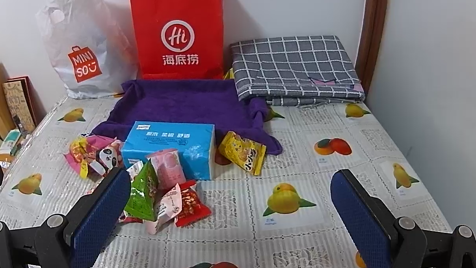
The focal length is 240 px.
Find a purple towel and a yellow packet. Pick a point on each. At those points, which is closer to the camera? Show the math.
Purple towel: at (209, 102), depth ≈ 60.1 cm
Yellow packet: at (242, 152), depth ≈ 40.7 cm
Depths: 40.7 < 60.1
Closer: yellow packet
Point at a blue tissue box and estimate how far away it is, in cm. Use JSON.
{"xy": [194, 141], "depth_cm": 39.5}
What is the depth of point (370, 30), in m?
0.663
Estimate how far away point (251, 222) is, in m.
0.324
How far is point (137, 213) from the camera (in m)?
0.302
